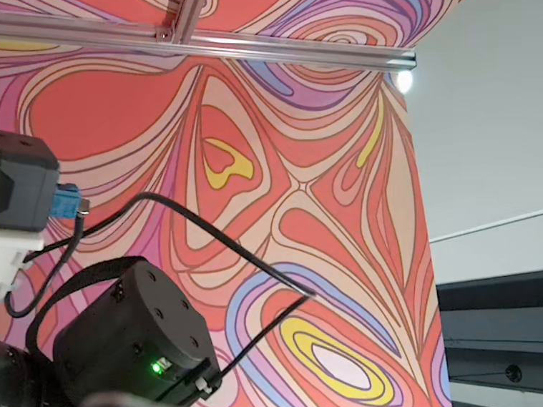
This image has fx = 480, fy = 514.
distance from camera to the point at column 293, row 172 = 37 in
the point at column 45, row 89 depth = 31 in
the point at column 327, row 125 range from camera = 39 in
